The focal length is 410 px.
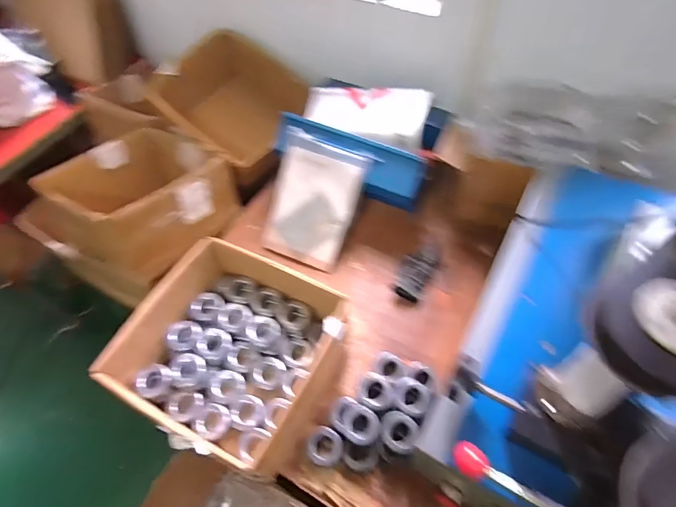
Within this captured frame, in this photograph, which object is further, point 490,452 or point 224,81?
point 224,81

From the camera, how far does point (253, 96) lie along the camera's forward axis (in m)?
1.21

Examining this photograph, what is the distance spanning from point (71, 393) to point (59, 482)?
306mm

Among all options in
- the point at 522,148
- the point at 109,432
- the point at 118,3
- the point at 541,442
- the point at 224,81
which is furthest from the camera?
the point at 109,432

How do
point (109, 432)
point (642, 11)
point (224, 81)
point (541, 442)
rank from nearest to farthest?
point (541, 442)
point (642, 11)
point (224, 81)
point (109, 432)

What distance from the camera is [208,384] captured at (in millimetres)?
775

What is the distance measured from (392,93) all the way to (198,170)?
476mm

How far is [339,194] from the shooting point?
3.024 feet

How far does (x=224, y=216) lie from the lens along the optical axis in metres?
1.01

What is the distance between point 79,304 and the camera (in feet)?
5.23

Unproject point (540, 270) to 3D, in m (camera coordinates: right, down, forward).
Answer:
(0.322, 0.028, 0.658)

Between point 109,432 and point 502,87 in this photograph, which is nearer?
point 502,87

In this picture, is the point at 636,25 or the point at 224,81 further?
the point at 224,81

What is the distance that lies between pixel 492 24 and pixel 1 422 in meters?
2.06

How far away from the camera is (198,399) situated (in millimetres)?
773

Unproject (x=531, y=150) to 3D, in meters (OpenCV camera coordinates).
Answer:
(0.392, -0.209, 0.837)

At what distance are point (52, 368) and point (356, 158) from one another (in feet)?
4.96

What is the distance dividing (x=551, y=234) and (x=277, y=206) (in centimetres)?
57.6

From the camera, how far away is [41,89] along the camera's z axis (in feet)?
4.30

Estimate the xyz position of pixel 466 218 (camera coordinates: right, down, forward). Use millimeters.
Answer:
(285, -77, 912)

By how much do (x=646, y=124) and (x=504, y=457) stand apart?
2.021ft

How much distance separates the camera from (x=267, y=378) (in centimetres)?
79.1

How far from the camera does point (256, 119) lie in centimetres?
125.0
